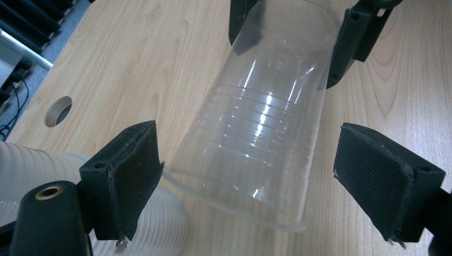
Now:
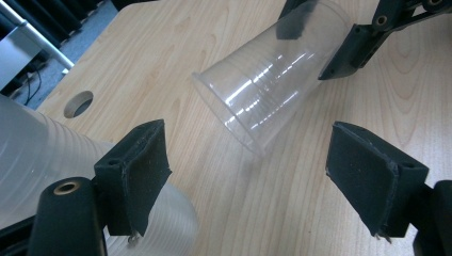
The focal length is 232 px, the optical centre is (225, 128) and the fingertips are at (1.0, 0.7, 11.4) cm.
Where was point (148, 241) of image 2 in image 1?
[137, 243]
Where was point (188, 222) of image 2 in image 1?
[176, 219]
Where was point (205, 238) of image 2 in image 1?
[194, 232]
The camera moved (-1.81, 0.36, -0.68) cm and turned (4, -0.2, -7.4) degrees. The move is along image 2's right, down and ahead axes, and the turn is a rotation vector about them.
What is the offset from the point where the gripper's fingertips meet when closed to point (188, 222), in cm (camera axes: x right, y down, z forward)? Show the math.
Match in image 1: (176, 219)
Lens distortion: small
With the camera's turn undone = (176, 219) rotated by (-4, 0.2, 7.4) degrees = (163, 231)
Disparity in x = 163 - 188 = -25 px
Pixels from centre = 163 - 225 = -62 px
Depth = (focal length * move right - pixels from centre * move ahead) / disparity = (232 * (-1.81) - (-62) * (-0.68)) / (-25) = (-419.92 - 42.16) / (-25) = -462.08 / (-25) = 18.5 cm
Right of the camera = (x - centre x) * depth / focal length = (188 - 225) * 18.5 / 232 = -3.0 cm
Down from the camera = (y - centre y) * depth / focal length = (222 - 128) * 18.5 / 232 = 7.5 cm
From the fingertips = (right, down, depth) - fingertips = (-3.0, 7.5, 18.5) - (1.0, 0.7, 11.4) = (-4.0, 6.8, 7.1) cm
Between the fingers? no
